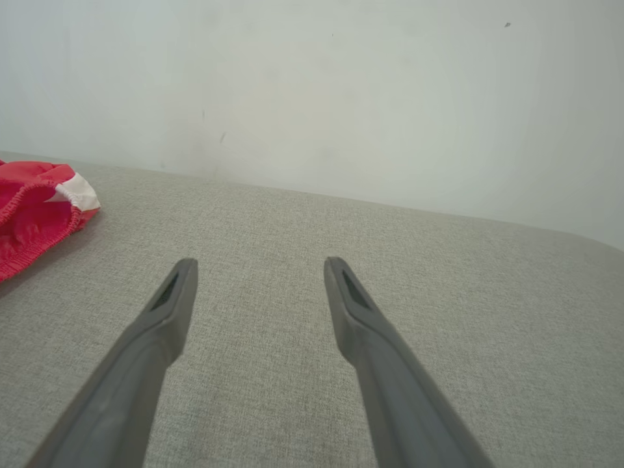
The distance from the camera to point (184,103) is 0.498 m.
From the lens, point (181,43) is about 0.450 m away.
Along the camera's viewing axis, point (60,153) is 0.562 m out.
